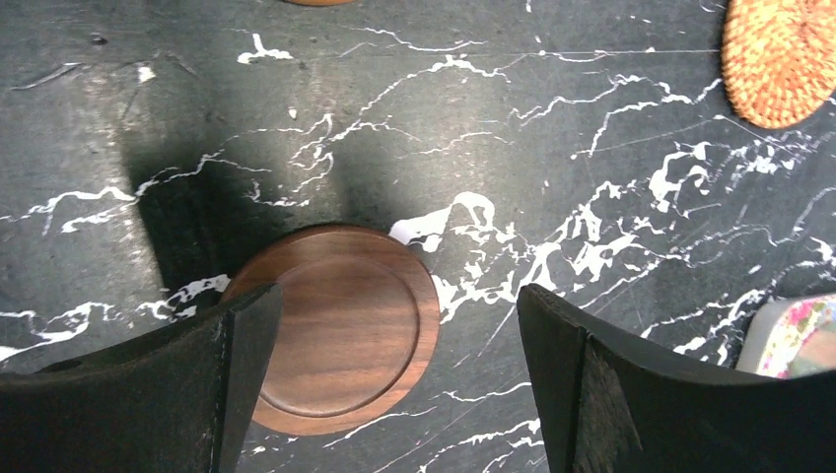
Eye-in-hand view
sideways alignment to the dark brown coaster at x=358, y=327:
left by 1.6 centimetres
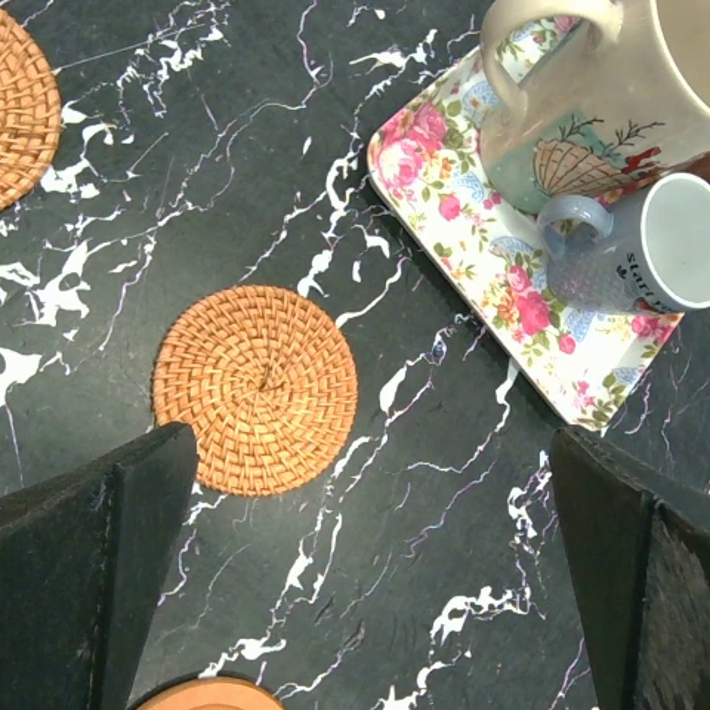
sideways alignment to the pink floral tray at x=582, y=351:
right by 12.1 centimetres
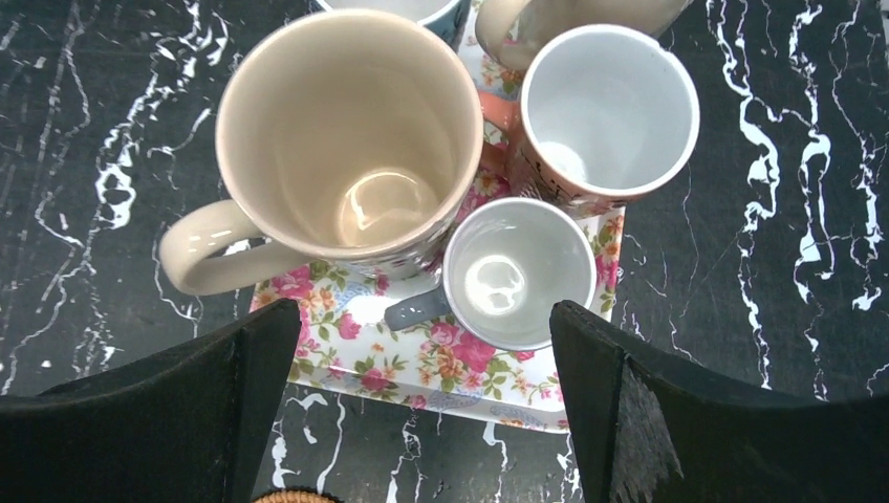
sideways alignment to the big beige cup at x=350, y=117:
left by 3.4 centimetres
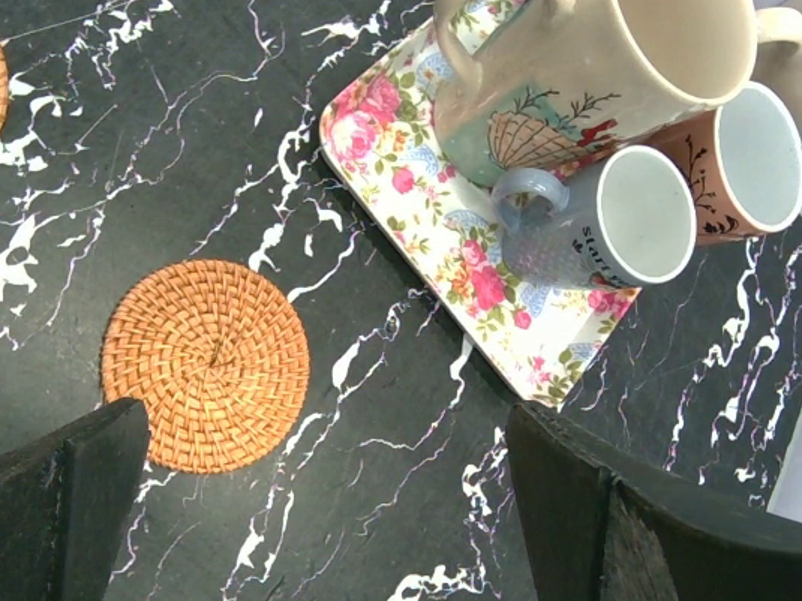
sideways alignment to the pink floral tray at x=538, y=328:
right by 12.1 centimetres
